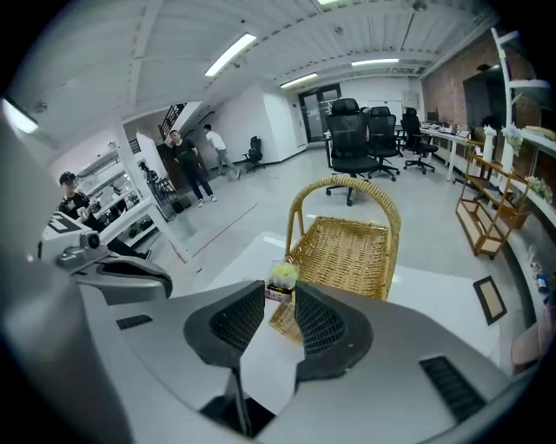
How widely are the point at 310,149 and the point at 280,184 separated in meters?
3.876

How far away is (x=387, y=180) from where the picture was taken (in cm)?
164.2

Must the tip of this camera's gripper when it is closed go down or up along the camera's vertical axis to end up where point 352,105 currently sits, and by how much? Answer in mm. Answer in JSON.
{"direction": "up", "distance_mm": 1395}

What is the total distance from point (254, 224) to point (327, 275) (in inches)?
54.92

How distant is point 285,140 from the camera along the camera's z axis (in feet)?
14.109

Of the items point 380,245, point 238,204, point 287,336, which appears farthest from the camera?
point 238,204

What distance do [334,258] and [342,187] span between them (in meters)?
1.805

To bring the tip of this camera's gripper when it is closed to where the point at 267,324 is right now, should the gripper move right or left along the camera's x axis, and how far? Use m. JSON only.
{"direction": "left", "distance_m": 0.030}

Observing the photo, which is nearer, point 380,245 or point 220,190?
point 380,245

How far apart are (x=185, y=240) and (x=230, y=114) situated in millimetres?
4597

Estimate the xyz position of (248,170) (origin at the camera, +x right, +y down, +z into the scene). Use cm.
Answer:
(-109.6, -161.1, 434.7)

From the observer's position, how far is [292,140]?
4.644m

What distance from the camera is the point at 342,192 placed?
164.9 cm

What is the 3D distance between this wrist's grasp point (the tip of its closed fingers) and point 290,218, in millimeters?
95

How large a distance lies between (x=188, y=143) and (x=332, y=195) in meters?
2.771

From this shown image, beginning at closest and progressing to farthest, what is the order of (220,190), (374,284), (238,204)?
(374,284), (238,204), (220,190)

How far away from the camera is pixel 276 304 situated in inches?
13.44

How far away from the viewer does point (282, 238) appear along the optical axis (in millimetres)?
576

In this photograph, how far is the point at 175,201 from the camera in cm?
265.4

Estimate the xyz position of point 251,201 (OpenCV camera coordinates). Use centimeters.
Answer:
(-47.5, -24.9, 211.4)

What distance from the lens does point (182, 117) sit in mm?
3539

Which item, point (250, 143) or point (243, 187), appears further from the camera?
point (250, 143)

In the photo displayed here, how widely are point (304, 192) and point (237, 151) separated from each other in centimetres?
533.8

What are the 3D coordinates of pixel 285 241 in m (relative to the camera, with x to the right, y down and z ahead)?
(0.021, 0.106, 0.554)

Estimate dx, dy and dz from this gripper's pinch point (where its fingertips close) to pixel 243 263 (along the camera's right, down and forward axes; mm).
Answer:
(-143, 137, 400)

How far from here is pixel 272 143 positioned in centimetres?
393.6

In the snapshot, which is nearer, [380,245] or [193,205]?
[380,245]
